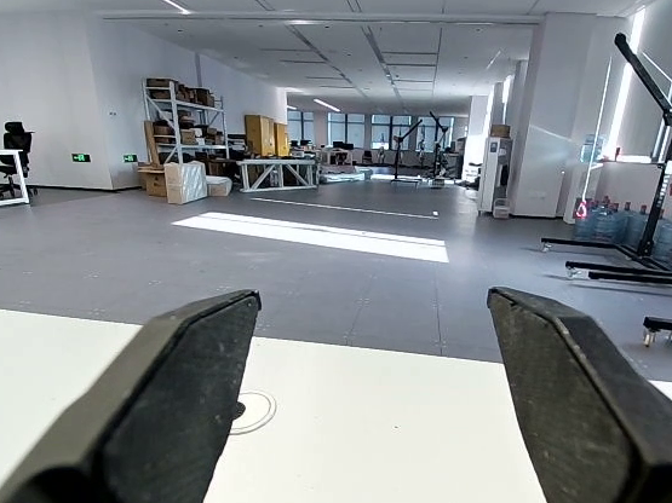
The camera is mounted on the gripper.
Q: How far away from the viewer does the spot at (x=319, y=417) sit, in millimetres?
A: 333 mm
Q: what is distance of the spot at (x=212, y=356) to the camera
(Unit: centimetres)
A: 7.8 cm
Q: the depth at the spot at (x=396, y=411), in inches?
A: 13.3 in
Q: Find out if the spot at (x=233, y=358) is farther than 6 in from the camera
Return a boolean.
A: false
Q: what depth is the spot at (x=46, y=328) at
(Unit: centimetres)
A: 49.6 cm
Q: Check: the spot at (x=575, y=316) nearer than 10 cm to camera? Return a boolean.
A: true
